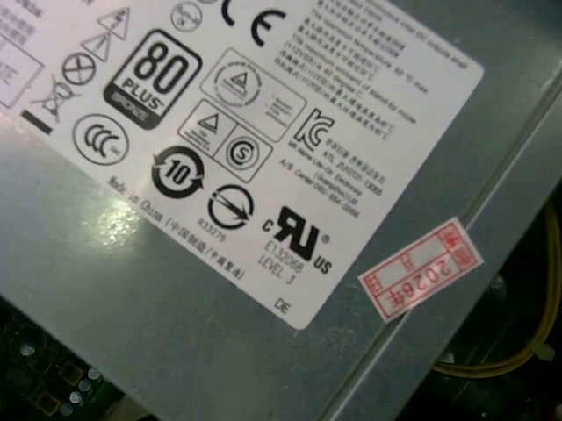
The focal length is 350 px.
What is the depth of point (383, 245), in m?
0.045
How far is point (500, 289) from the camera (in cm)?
19.3
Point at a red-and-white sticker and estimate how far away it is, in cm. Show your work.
Pixel: (399, 284)
Endpoints: (372, 300), (470, 239)
Span in the image = √((470 − 372)² + (300 − 239)²) = 115 px
Actual span ≈ 1.5 cm
Depth = focal length × actual span / span in the image = 350 × 1.5 / 115 = 4.6 cm
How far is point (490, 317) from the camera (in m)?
0.193
